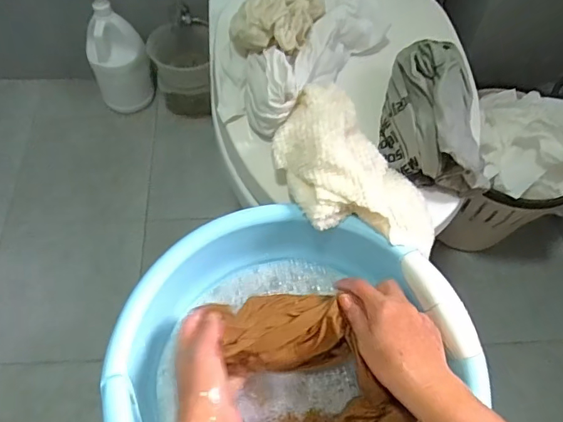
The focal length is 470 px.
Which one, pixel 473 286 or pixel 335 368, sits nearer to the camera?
pixel 335 368

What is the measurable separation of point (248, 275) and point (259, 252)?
3.2 centimetres

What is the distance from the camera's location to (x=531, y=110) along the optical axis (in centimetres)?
78.4

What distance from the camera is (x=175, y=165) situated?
1.075 meters

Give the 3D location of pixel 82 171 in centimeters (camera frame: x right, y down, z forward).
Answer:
(-46.1, -9.2, 107.0)

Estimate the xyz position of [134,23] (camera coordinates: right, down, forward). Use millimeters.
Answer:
(-321, -410, 1016)

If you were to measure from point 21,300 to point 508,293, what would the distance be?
3.222 feet

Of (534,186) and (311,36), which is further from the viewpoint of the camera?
(534,186)

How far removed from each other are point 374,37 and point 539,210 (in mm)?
414

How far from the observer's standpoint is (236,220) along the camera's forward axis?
51.2 cm

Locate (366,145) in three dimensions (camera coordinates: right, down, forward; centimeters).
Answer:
(9.4, -7.3, 52.1)

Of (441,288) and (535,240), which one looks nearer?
(441,288)

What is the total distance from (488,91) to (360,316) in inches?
25.02

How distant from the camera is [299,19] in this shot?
562 millimetres

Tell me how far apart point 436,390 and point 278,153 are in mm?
282

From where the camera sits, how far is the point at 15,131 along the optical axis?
1.121m

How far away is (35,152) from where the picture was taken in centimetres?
109.0

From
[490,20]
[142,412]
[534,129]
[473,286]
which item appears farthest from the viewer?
[473,286]

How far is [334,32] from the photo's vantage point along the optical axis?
60.6cm

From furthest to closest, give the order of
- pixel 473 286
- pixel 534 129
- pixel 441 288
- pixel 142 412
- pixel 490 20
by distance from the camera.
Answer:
pixel 473 286
pixel 490 20
pixel 534 129
pixel 441 288
pixel 142 412

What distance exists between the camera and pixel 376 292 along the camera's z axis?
0.452 meters

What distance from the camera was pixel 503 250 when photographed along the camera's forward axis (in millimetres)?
1015

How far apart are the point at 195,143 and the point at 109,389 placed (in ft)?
2.451
